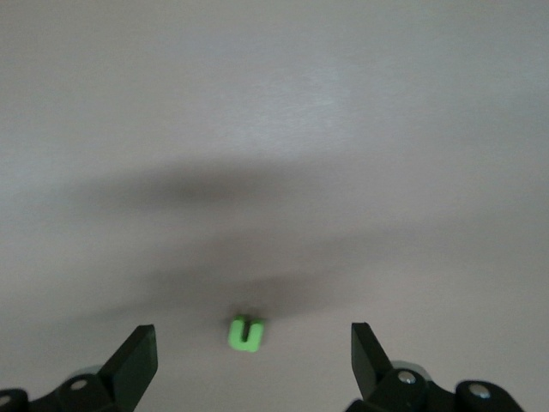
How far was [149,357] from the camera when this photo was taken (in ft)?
0.462

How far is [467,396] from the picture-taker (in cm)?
9.3

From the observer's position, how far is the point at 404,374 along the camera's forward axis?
0.104m

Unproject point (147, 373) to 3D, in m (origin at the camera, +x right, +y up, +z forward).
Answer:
(-0.054, -0.070, 0.138)

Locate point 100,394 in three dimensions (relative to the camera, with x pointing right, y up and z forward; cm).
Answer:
(-5.2, -5.5, 9.7)

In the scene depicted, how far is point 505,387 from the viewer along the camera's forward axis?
0.672 feet

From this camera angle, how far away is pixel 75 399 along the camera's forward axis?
0.096m

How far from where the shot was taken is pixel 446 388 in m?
0.200

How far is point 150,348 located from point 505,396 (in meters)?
0.129

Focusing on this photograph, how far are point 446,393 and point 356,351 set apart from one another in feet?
0.131

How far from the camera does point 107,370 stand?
114 mm

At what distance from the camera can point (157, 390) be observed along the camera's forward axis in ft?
0.636

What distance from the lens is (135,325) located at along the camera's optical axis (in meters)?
0.191

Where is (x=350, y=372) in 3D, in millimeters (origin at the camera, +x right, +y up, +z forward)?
(44, -97, 195)
